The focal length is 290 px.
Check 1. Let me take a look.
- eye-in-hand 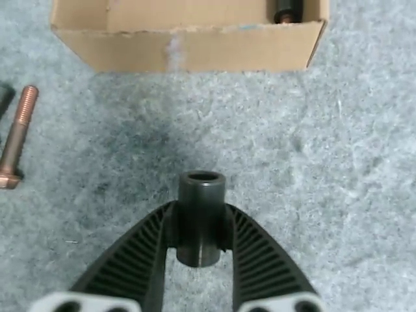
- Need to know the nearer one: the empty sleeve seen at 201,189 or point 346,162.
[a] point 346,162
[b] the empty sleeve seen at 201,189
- b
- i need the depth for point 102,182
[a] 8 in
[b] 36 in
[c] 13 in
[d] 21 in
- a
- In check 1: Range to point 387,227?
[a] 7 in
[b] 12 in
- a
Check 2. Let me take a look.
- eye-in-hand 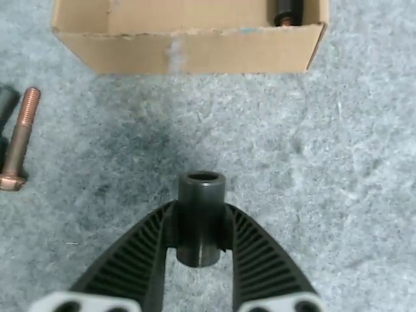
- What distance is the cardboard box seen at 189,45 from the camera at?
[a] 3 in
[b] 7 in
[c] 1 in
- b
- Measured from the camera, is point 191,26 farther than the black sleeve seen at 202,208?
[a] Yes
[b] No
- a
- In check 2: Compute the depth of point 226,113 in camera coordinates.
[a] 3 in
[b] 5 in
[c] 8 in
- c
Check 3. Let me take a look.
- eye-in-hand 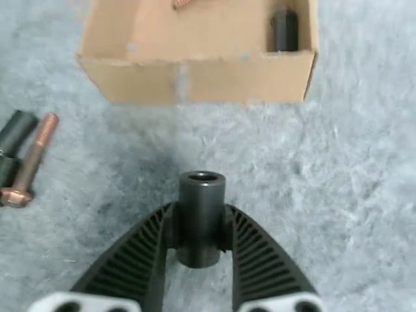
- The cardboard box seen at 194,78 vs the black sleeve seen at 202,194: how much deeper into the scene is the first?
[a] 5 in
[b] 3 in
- b
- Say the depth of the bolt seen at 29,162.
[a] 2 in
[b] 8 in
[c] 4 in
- b
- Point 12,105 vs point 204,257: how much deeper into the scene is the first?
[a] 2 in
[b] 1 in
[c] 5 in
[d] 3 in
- c
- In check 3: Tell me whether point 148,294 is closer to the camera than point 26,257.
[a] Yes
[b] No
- a
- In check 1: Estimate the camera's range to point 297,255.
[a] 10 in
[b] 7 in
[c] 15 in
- b
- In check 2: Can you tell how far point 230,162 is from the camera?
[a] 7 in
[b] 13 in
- a
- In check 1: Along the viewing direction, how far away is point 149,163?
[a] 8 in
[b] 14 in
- a
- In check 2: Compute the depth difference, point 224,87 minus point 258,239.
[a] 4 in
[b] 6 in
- a
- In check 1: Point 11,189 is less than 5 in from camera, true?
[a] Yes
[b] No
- b
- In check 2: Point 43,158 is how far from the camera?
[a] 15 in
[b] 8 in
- b
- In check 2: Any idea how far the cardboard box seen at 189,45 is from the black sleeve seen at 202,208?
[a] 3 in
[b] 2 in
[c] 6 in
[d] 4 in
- d
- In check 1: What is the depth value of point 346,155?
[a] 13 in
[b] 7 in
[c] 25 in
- b
